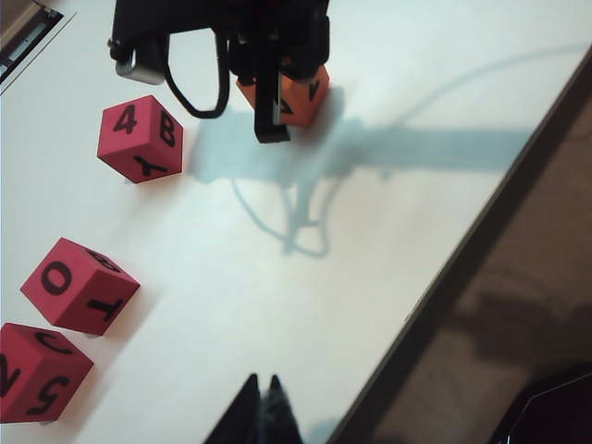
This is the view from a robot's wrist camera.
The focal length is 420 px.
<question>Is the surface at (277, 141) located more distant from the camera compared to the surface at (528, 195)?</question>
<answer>Nope.</answer>
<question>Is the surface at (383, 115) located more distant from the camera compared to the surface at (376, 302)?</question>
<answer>Yep.</answer>
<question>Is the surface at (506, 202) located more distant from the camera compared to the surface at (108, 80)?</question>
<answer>Yep.</answer>
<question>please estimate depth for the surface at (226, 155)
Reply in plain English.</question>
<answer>37.9 cm or so.</answer>
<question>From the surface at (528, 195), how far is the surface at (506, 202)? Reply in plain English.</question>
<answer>Best guess: 5.3 cm.</answer>
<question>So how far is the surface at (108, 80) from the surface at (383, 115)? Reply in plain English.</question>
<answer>roughly 31.4 cm</answer>
